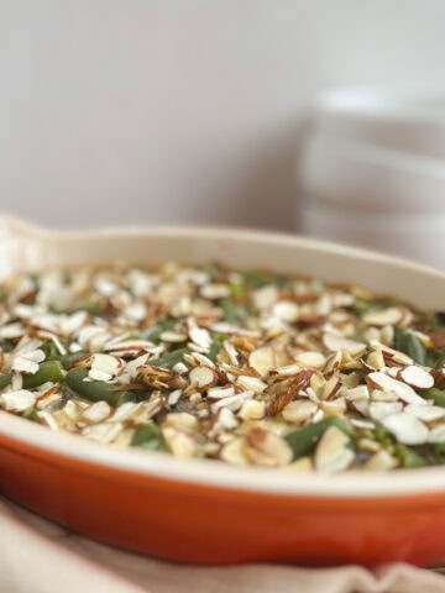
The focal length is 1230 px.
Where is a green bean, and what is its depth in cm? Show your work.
Pixel: (95, 388)
Edge pixels: (66, 377), (131, 400)
Size in pixels = √((131 − 66)² + (400 − 377)²) = 69 px
Actual size ≈ 2.4 cm
Distance = focal length × actual size ÷ size in pixels = 1230 × 2.4 ÷ 69 = 42.8 cm
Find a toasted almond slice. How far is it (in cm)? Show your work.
Pixel: (394, 388)
Edge pixels: (368, 374), (425, 403)
Size in pixels = √((425 − 368)² + (403 − 374)²) = 64 px
Actual size ≈ 2.2 cm
Distance = focal length × actual size ÷ size in pixels = 1230 × 2.2 ÷ 64 = 42.3 cm
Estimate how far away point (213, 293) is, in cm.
54.7
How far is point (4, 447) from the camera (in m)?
0.386
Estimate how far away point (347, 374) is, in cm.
44.2
